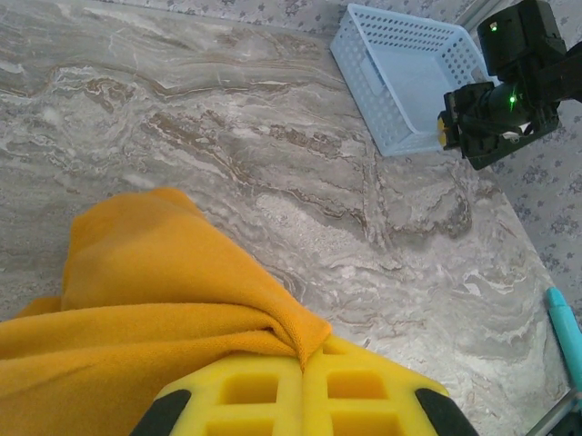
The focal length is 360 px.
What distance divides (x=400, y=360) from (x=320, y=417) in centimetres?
43.4

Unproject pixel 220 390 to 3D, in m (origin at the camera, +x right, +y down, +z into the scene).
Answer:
(-0.014, 0.032, 0.065)

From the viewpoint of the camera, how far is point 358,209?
51.4cm

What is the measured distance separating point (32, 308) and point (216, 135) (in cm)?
27.0

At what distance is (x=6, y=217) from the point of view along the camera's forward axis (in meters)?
0.32

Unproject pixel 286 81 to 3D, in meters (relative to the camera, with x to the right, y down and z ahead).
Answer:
(-0.013, -0.214, 0.556)

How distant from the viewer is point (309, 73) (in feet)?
1.93

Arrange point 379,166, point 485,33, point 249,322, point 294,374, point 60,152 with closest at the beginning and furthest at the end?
point 294,374
point 249,322
point 60,152
point 485,33
point 379,166

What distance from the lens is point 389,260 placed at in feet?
1.65

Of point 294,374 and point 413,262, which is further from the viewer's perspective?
point 413,262

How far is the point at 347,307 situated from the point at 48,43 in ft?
1.53

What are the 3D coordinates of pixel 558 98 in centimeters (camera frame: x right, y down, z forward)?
(26.9, -12.3, 36.0)

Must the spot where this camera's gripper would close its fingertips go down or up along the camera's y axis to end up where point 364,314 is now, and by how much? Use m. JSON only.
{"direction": "down", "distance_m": 0.085}

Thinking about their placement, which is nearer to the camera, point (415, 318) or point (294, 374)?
point (294, 374)

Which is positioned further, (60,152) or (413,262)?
(413,262)

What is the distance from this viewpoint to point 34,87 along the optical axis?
374 millimetres

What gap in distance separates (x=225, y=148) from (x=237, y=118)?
0.181ft

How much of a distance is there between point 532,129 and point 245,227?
360 millimetres

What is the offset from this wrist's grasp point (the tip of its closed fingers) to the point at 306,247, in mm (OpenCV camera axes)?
(12, 1, 354)

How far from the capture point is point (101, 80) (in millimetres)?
413

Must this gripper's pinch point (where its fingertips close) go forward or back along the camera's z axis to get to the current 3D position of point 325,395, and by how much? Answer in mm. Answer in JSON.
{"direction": "back", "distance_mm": 32}

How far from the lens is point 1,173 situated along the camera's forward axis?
0.33 m

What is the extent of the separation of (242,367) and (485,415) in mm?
527

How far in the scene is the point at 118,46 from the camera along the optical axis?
1.450 ft

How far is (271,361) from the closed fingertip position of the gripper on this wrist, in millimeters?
21

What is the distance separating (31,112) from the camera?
1.190ft

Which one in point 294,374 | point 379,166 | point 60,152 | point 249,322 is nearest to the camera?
point 294,374
